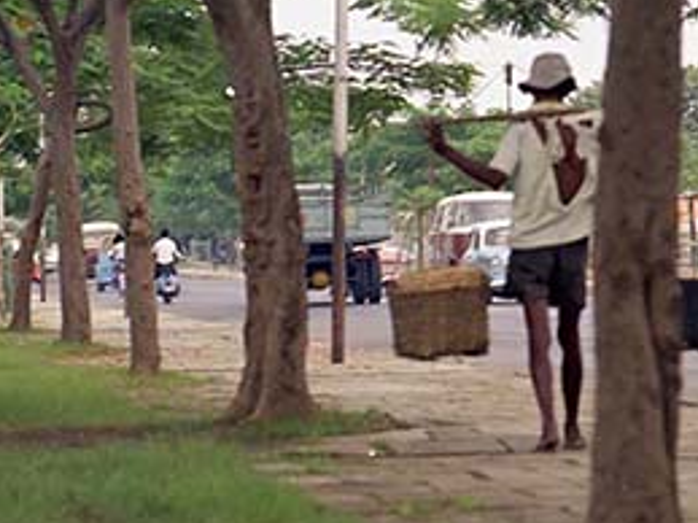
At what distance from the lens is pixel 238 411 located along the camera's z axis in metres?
13.9

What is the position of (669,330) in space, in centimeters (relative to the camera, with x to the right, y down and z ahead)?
(102, 22, 754)

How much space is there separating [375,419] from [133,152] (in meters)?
9.01

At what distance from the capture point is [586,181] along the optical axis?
11.5 m

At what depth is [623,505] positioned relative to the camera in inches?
291

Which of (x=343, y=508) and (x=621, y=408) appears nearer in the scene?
(x=621, y=408)

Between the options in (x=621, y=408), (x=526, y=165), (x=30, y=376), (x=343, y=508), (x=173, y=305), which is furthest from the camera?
(x=173, y=305)

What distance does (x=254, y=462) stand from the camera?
1138 centimetres

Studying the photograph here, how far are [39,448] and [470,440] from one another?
2.26 meters

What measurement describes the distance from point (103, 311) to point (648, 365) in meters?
41.9

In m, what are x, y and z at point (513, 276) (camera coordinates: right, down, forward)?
(0.80, 0.07, 11.57)

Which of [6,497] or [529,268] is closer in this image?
[6,497]

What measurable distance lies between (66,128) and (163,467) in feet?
55.6

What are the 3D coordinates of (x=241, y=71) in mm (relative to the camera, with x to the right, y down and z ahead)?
(-628, -1108, 13967)

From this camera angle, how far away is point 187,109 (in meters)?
32.0

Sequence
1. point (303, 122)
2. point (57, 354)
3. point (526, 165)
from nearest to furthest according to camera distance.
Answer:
point (526, 165)
point (57, 354)
point (303, 122)

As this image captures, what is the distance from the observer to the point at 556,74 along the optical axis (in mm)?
11490

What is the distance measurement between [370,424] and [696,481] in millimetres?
3659

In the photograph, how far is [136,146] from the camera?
22666mm

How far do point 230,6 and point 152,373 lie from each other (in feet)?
23.7

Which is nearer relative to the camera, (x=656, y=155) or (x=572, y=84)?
(x=656, y=155)

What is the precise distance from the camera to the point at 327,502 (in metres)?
9.50

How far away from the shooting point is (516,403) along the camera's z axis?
1614 cm
